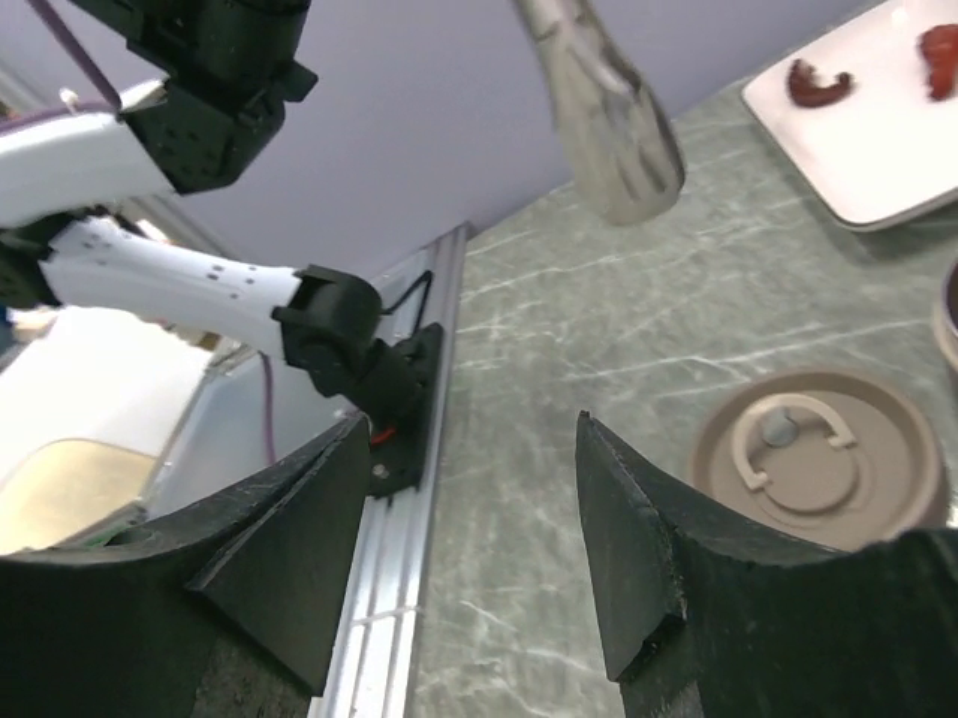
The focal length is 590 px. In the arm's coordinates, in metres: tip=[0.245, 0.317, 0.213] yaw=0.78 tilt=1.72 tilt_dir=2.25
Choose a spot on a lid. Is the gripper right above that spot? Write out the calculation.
Lid: at (824, 455)
Going straight down, the gripper lands at: (735, 691)
Gap right in the picture ≈ 0.077 m
Gap up in the picture ≈ 0.084 m
Picture right, in the arm's axes = (cos(yaw), sin(yaw)) = (cos(0.78), sin(0.78)) = (0.711, 0.703)
Picture up, in the arm's axes = (-sin(yaw), cos(yaw)) = (-0.703, 0.711)
Move = gap right × picture right + gap up × picture up = 0.077 × (0.711, 0.703) + 0.084 × (-0.703, 0.711) = (-0.004, 0.114) m
Goal = tip + move = (0.245, 0.317) + (-0.004, 0.114) = (0.241, 0.431) m
Distance to move = √((-0.004)² + 0.114²) = 0.114 m
Lined up (within 0.02 m)? 0.114 ≥ 0.02, so no
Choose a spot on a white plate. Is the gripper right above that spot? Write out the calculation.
White plate: at (876, 153)
Going straight down, the gripper lands at: (735, 691)
Gap right in the picture ≈ 0.201 m
Gap up in the picture ≈ 0.294 m
Picture right, in the arm's axes = (cos(yaw), sin(yaw)) = (cos(0.78), sin(0.78)) = (0.711, 0.703)
Picture up, in the arm's axes = (-sin(yaw), cos(yaw)) = (-0.703, 0.711)
Move = gap right × picture right + gap up × picture up = 0.201 × (0.711, 0.703) + 0.294 × (-0.703, 0.711) = (-0.064, 0.350) m
Goal = tip + move = (0.245, 0.317) + (-0.064, 0.350) = (0.181, 0.667) m
Distance to move = √((-0.064)² + 0.350²) = 0.356 m
Lined up (within 0.02 m)? 0.356 ≥ 0.02, so no
